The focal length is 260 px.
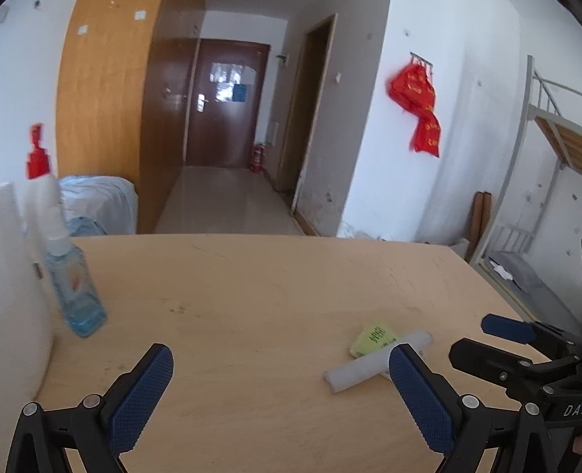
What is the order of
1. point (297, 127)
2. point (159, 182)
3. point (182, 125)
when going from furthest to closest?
1. point (182, 125)
2. point (297, 127)
3. point (159, 182)

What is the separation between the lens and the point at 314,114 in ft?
6.94

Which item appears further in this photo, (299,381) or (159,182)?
(159,182)

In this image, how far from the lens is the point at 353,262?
0.41m

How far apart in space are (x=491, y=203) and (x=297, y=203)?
1934mm

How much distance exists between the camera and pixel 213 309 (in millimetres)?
261

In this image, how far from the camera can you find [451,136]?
158.1cm

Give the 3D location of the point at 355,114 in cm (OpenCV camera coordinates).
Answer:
(41.8, -80.3, 152.2)

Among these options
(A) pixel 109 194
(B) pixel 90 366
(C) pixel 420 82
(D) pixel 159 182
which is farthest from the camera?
(D) pixel 159 182

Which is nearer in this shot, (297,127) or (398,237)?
(398,237)

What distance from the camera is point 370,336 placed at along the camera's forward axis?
23.7 centimetres

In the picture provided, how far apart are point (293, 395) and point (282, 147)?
3.02 meters

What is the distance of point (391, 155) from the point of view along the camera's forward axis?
1.55 meters

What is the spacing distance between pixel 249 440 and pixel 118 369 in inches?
5.06

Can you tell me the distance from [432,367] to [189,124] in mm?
3975

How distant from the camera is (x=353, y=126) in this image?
154.9cm

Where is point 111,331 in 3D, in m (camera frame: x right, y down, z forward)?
(-0.178, 0.089, 0.199)

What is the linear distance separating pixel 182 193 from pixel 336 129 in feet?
5.79

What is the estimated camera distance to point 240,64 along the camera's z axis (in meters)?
3.14

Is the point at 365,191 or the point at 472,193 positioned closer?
the point at 365,191

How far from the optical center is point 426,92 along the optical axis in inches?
49.39

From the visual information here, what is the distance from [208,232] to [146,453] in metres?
1.94

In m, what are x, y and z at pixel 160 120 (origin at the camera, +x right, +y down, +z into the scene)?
(-0.966, -0.915, 1.656)
